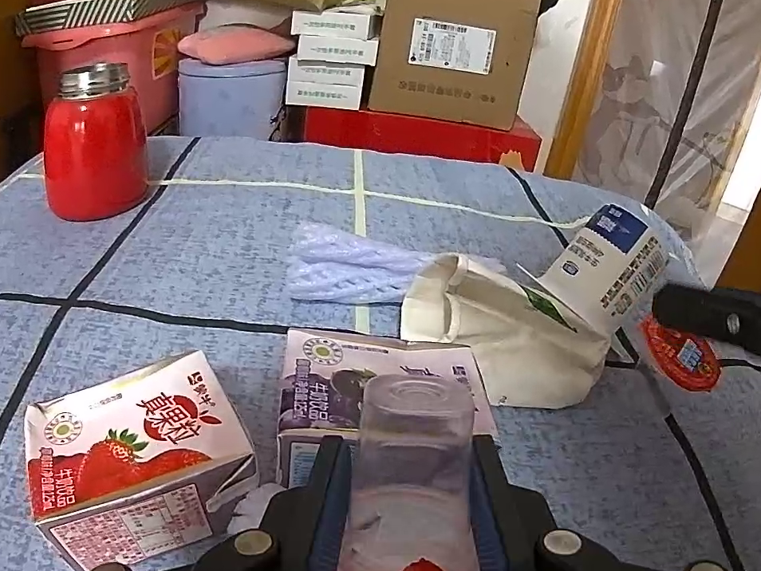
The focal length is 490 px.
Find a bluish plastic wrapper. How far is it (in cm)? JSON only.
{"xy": [352, 266], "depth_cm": 24.0}
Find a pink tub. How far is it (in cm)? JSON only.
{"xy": [97, 51], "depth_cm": 51.0}
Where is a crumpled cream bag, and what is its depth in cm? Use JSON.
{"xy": [512, 338], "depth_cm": 22.0}
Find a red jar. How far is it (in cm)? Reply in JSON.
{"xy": [95, 155], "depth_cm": 26.4}
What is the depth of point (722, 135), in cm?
116.6
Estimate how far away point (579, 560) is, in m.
0.072
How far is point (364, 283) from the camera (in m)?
0.244
